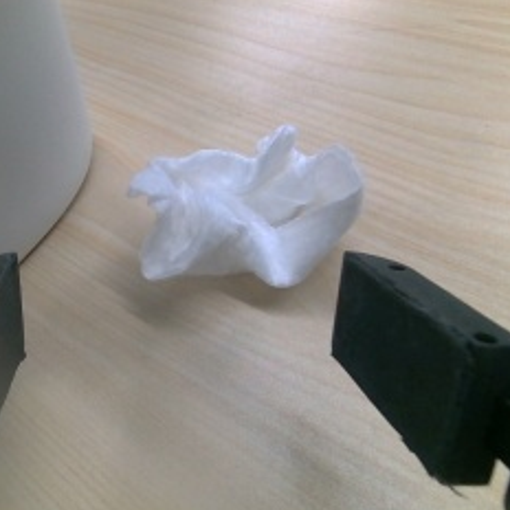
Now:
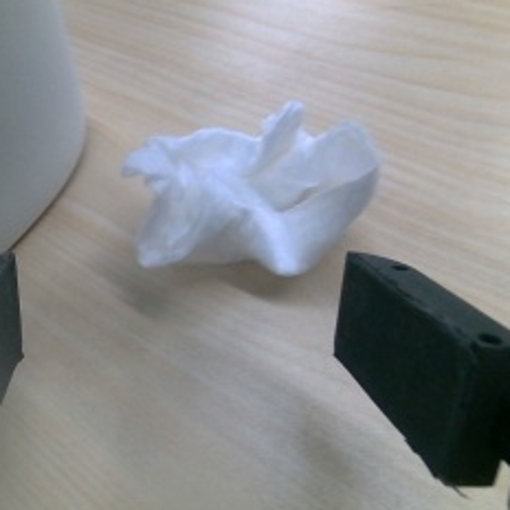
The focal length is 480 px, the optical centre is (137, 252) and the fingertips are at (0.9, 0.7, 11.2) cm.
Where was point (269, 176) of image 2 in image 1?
[264, 194]
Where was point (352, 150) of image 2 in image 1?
[340, 171]
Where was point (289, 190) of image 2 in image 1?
[282, 207]
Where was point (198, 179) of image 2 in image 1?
[198, 197]
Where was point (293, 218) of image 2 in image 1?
[286, 233]
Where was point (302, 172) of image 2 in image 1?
[294, 191]
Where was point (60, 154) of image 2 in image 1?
[67, 172]
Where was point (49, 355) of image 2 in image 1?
[59, 360]
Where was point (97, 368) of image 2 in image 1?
[104, 373]
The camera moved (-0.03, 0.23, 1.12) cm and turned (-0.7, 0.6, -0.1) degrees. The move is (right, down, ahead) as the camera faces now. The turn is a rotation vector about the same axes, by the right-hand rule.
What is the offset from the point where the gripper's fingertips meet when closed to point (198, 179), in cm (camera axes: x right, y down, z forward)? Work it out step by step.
Same point in image 1: (198, 197)
Lens distortion: small
Corrected for the turn = (198, 197) rotated by (0.7, -0.6, 0.1) degrees = (193, 191)
Shift in y = 191 - 179 = 12 px
Pixels from centre = 191 - 252 = -61 px
Depth = (focal length * move down - pixels from centre * move ahead) / shift = (480 * 0.23 - (-61) * 1.12) / 12 = (110.4 - (-68.32)) / 12 = 178.72 / 12 = 14.9 cm
Right of the camera = (x - centre x) * depth / focal length = (198 - 137) * 14.9 / 480 = 1.9 cm
Down from the camera = (y - centre y) * depth / focal length = (179 - 252) * 14.9 / 480 = -2.3 cm
Offset = (right, down, depth) - fingertips = (1.9, -2.3, 14.9) - (0.9, 0.7, 11.2) = (1.0, -3.0, 3.7) cm
Would closing now pinch that exact spot? no
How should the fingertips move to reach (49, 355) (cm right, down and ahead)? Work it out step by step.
Same point in image 1: (59, 360)
Lens distortion: small
Corrected for the turn = (59, 360) rotated by (0.7, -0.6, 0.1) degrees = (54, 354)
Shift in x = 54 - 49 = 5 px, too small to triangulate
Depth ≈ 15.7 cm
Right of the camera = (x - centre x) * depth / focal length = (49 - 137) * 15.7 / 480 = -2.9 cm
Down from the camera = (y - centre y) * depth / focal length = (355 - 252) * 15.7 / 480 = 3.4 cm
Offset = (right, down, depth) - fingertips = (-2.9, 3.4, 15.7) - (0.9, 0.7, 11.2) = (-3.8, 2.7, 4.5) cm
Would closing now pinch that exact spot? no
